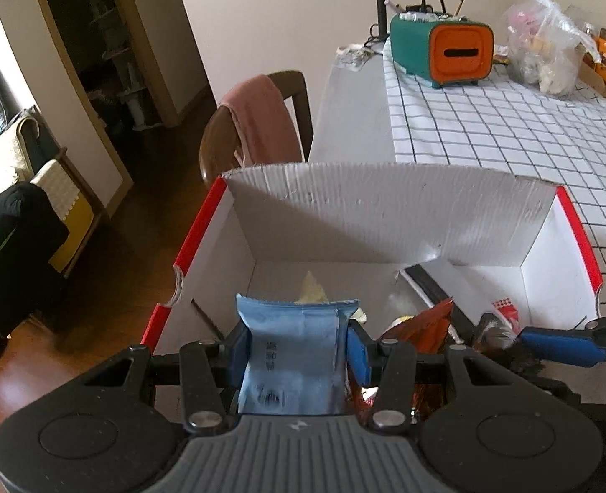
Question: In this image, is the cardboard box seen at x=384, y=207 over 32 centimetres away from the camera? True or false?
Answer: False

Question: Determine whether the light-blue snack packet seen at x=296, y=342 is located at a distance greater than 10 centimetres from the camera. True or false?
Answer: True

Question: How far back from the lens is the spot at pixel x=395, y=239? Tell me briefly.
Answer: From the lens, the spot at pixel x=395, y=239 is about 26.5 centimetres away.

